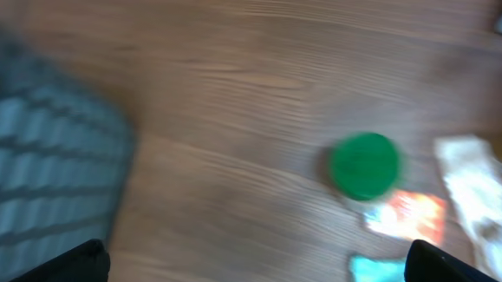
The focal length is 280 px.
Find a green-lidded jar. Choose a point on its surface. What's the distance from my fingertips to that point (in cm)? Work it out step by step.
Where the fingertips would meet: pixel (242, 256), depth ≈ 9.5 cm
Green-lidded jar: pixel (364, 159), depth ≈ 27.0 cm
Forward = object depth − fingertip depth = 27.0 − 9.5 = 17.5 cm
Right of the fingertips ≈ 11.5 cm
Down from the fingertips ≈ -3.1 cm
Straight-line distance = √(forward² + right² + down²) = √(17.5² + 11.5² + (-3.1)²) = 21.2 cm
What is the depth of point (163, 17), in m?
0.425
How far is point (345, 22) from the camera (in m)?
0.377
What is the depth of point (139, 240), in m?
0.389
